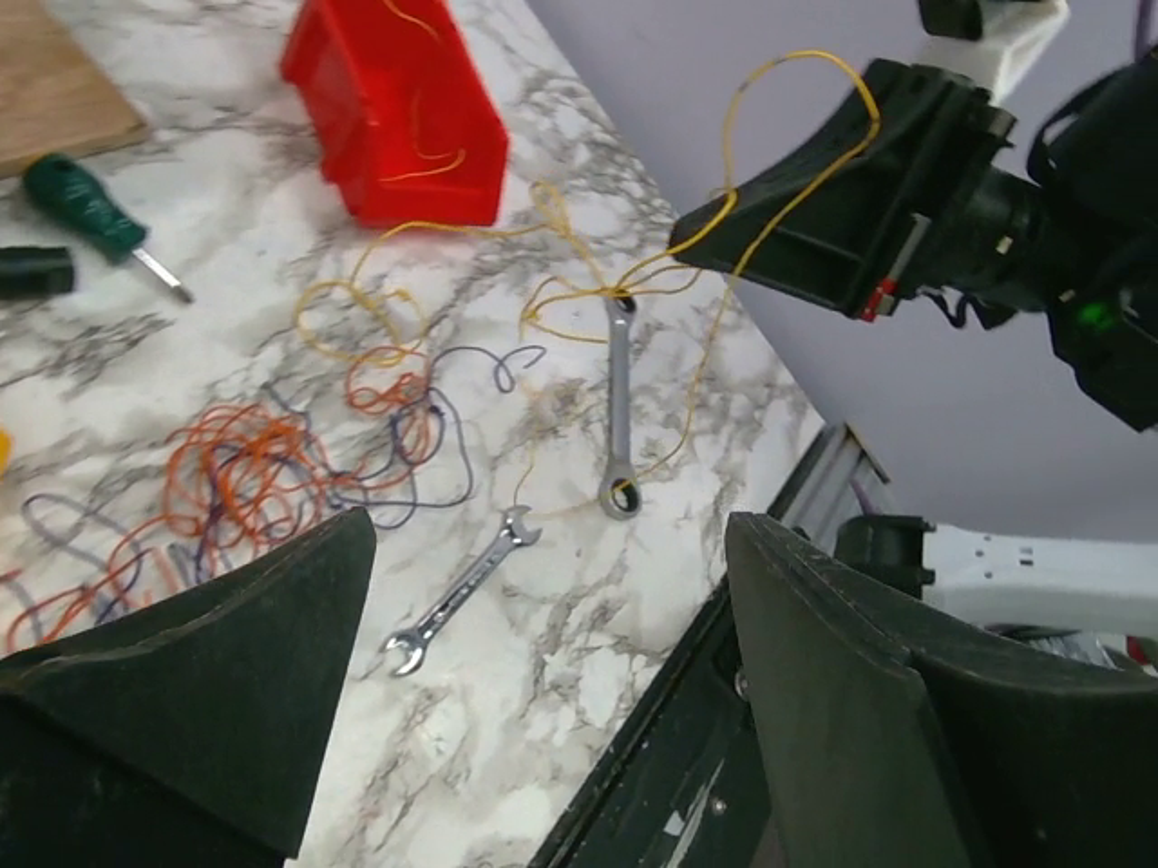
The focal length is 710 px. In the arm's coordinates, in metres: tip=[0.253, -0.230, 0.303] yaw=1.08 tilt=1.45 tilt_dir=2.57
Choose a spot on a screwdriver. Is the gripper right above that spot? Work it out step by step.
Screwdriver: pixel (75, 199)
Where the gripper would land: (228, 726)
Offset right in the picture ≈ -0.147 m
Offset up in the picture ≈ 0.241 m
Picture right, in the arm's axes = (cos(yaw), sin(yaw)) = (cos(1.08), sin(1.08)) = (0.471, 0.882)
Picture up, in the arm's axes = (-sin(yaw), cos(yaw)) = (-0.882, 0.471)
Move = offset right × picture right + offset up × picture up = -0.147 × (0.471, 0.882) + 0.241 × (-0.882, 0.471) = (-0.282, -0.016) m
Goal = tip + move = (0.253, -0.230) + (-0.282, -0.016) = (-0.029, -0.246) m
Length of the move = √((-0.282)² + (-0.016)²) = 0.282 m
Lined up (within 0.02 m)? 0.282 ≥ 0.02, so no
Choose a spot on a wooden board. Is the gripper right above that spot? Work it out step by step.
Wooden board: pixel (58, 100)
Where the gripper would land: (228, 726)
Offset right in the picture ≈ -0.179 m
Offset up in the picture ≈ 0.315 m
Picture right, in the arm's axes = (cos(yaw), sin(yaw)) = (cos(1.08), sin(1.08)) = (0.471, 0.882)
Picture up, in the arm's axes = (-sin(yaw), cos(yaw)) = (-0.882, 0.471)
Move = offset right × picture right + offset up × picture up = -0.179 × (0.471, 0.882) + 0.315 × (-0.882, 0.471) = (-0.362, -0.010) m
Goal = tip + move = (0.253, -0.230) + (-0.362, -0.010) = (-0.109, -0.240) m
Length of the move = √((-0.362)² + (-0.010)²) = 0.362 m
Lined up (within 0.02 m)? 0.362 ≥ 0.02, so no
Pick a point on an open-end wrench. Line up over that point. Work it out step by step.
Open-end wrench: pixel (512, 537)
Where the gripper would land: (228, 726)
Offset right in the picture ≈ 0.151 m
Offset up in the picture ≈ 0.139 m
Picture right, in the arm's axes = (cos(yaw), sin(yaw)) = (cos(1.08), sin(1.08)) = (0.471, 0.882)
Picture up, in the arm's axes = (-sin(yaw), cos(yaw)) = (-0.882, 0.471)
Move = offset right × picture right + offset up × picture up = 0.151 × (0.471, 0.882) + 0.139 × (-0.882, 0.471) = (-0.051, 0.199) m
Goal = tip + move = (0.253, -0.230) + (-0.051, 0.199) = (0.202, -0.031) m
Length of the move = √((-0.051)² + 0.199²) = 0.205 m
Lined up before moving (within 0.02 m)? 0.205 ≥ 0.02, so no
